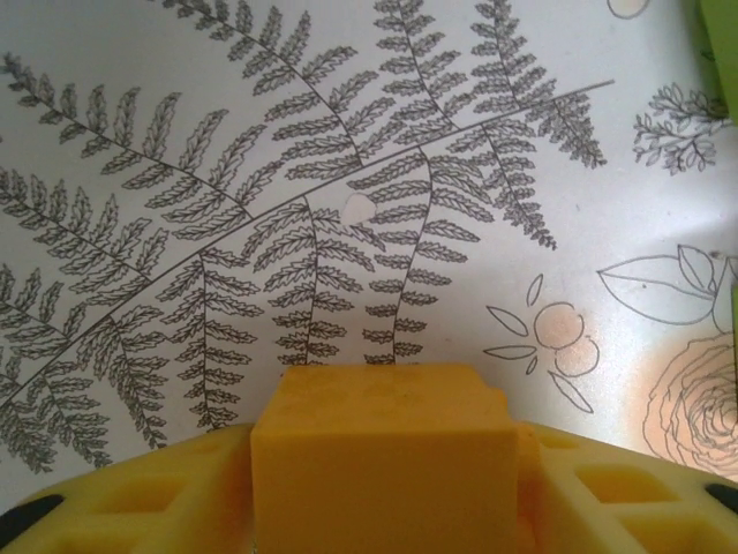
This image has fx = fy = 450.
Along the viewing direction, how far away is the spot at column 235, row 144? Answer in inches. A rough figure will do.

4 inches.

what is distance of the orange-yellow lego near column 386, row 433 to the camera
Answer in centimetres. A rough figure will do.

7 centimetres.

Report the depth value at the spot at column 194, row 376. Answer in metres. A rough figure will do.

0.09 metres.

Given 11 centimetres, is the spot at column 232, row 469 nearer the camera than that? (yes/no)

Yes.

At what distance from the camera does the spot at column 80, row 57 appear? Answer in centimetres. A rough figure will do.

9 centimetres.

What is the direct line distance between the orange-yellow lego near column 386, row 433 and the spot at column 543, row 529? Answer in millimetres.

33 millimetres.

